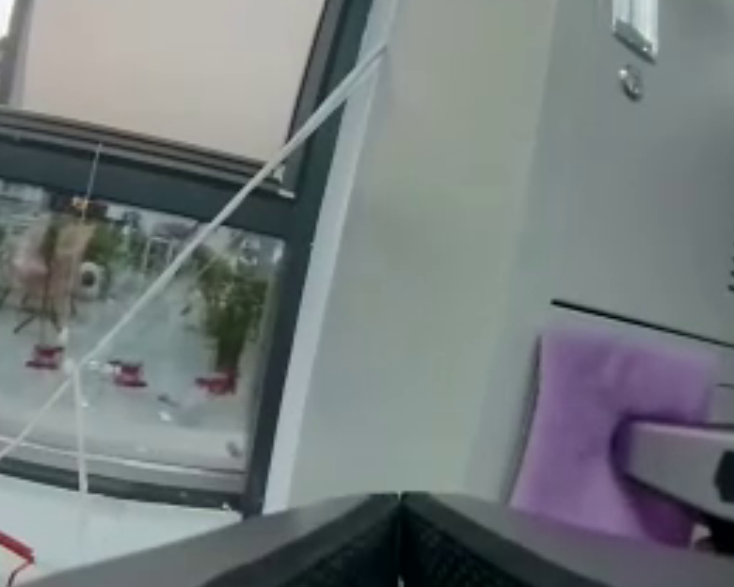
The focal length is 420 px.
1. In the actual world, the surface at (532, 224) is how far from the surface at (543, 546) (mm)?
Somewhere around 160mm.
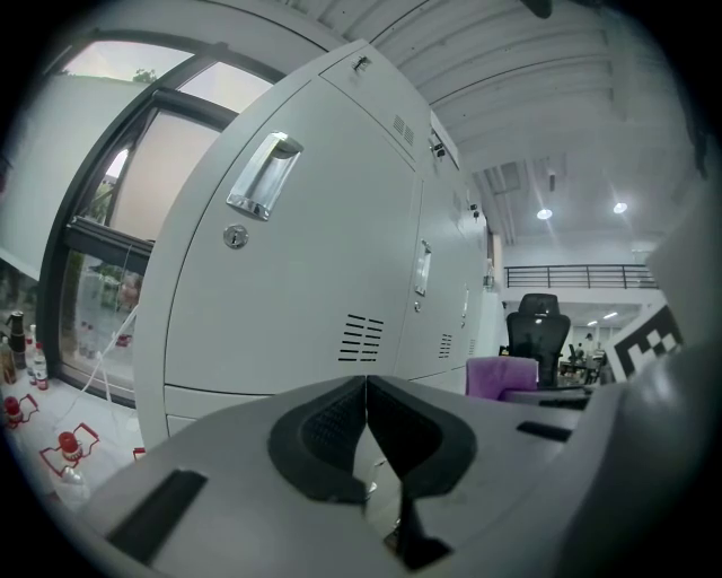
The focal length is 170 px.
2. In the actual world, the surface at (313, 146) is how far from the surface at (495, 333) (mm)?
Somewhere around 961mm.
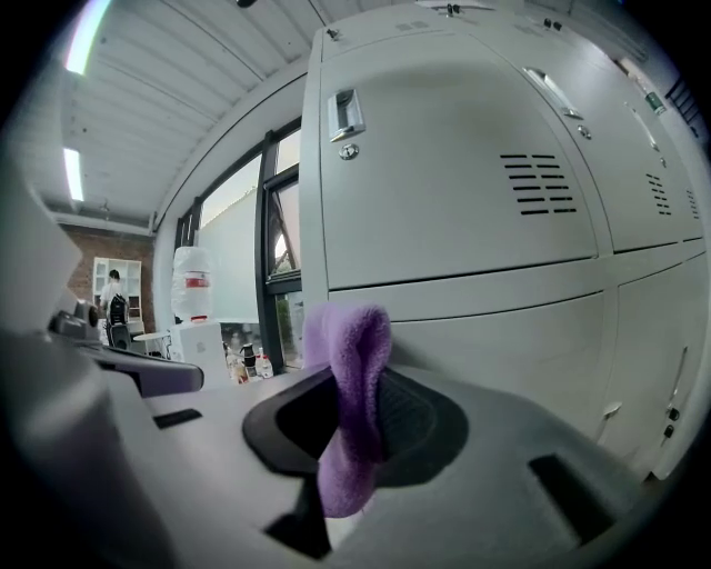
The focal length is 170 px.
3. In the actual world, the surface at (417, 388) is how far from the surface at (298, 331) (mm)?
Somewhere around 1233mm.
